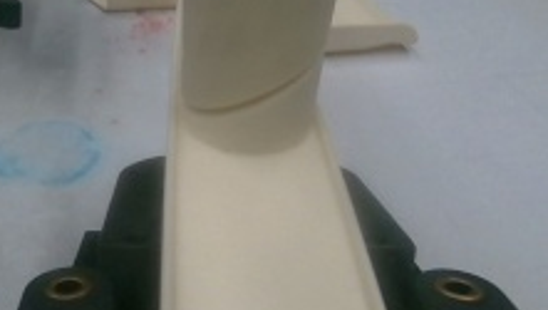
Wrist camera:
1. What's the camera's distance to the spot at pixel [266, 167]? Tell me briefly.
The distance between the lens and the spot at pixel [266, 167] is 3.7 inches.
2. Need depth of the spot at pixel [48, 31] from the camera. Tell me briefly.
Measured from the camera, the spot at pixel [48, 31] is 12.4 inches away.
3. How far off is the spot at pixel [209, 276] from whoever took this picture? Tell me briefly.
From the viewpoint of this photo, the spot at pixel [209, 276] is 3.0 inches away.
